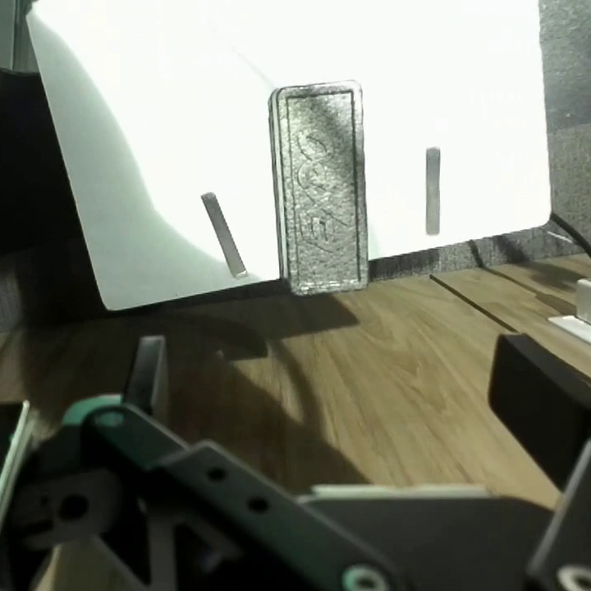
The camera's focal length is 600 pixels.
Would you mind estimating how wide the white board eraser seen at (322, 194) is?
5.4 centimeters

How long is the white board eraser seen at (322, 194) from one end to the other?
12.4 centimeters

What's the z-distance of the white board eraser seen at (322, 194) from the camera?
36.2 centimeters

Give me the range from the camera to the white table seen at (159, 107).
38.4 centimeters

